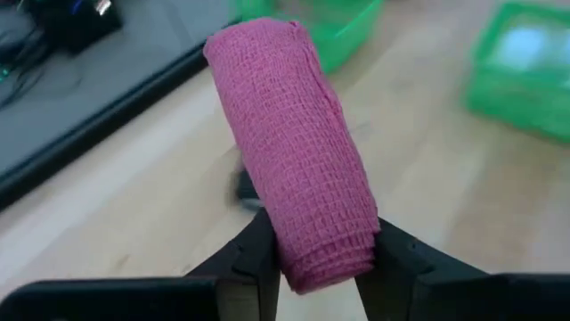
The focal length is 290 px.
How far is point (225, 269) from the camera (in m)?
0.06
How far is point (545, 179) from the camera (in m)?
0.23
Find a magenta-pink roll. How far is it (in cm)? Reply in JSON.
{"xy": [298, 169], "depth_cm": 8.6}
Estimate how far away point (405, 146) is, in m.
0.26
